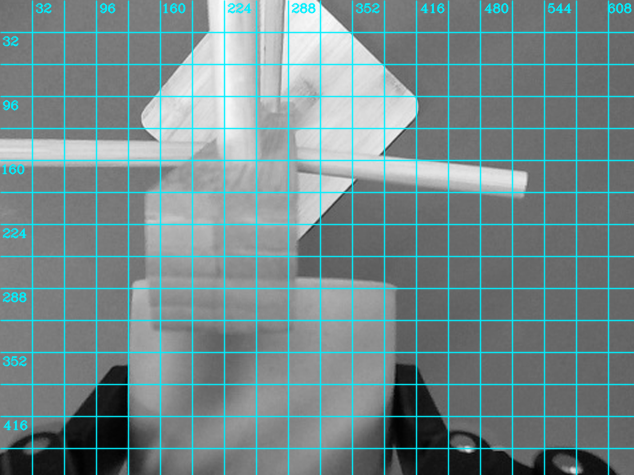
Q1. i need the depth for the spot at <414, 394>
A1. 13.7 cm

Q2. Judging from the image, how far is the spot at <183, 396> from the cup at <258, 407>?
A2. 1.7 cm

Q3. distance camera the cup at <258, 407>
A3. 11.8 cm

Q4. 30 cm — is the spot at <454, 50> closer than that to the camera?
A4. no

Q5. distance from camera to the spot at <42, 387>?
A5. 46.8 cm

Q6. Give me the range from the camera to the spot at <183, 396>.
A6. 11.8 cm

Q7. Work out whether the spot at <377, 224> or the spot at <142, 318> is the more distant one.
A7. the spot at <377, 224>

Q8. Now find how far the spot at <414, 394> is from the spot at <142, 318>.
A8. 7.2 cm

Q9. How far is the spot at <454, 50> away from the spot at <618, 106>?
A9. 14.2 cm

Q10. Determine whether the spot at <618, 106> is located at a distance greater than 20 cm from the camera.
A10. yes

